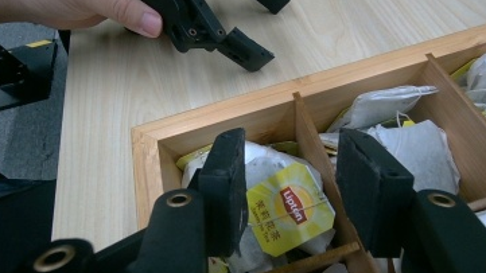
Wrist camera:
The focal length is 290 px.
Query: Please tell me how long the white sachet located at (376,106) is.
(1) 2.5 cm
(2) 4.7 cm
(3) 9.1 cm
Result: 2
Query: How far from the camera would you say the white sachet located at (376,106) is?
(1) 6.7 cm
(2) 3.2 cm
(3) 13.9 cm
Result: 3
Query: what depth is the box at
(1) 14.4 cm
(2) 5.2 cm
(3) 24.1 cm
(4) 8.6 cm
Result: 1
